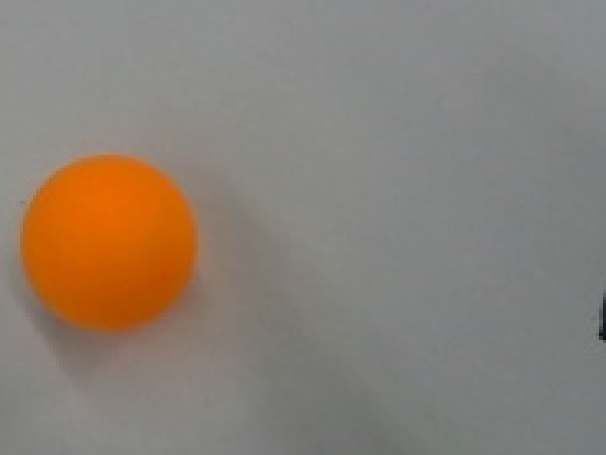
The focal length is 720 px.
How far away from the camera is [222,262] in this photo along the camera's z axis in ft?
0.594

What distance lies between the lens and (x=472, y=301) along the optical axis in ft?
0.598

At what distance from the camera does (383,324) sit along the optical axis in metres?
0.178

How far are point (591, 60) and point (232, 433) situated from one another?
142 millimetres

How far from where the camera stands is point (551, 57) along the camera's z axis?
21.1 centimetres

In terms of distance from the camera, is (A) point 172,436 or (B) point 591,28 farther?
(B) point 591,28

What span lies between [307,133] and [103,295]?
76 mm

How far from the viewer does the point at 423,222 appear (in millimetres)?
190

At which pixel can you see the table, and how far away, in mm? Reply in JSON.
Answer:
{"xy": [426, 8], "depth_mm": 216}

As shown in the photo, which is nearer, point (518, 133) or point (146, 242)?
point (146, 242)

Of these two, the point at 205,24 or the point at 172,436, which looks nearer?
the point at 172,436

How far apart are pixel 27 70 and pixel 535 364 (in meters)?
0.155

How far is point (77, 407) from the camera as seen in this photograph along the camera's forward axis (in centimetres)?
16.4

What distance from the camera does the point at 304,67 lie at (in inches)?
8.09

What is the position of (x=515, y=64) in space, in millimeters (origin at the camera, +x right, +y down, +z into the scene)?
(59, -46, 210)

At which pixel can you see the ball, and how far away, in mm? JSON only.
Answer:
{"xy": [110, 242], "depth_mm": 146}

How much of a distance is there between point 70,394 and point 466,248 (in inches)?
4.08

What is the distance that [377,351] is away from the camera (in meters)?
0.176

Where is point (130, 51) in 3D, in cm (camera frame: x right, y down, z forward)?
(-5.1, -5.2, 20.3)
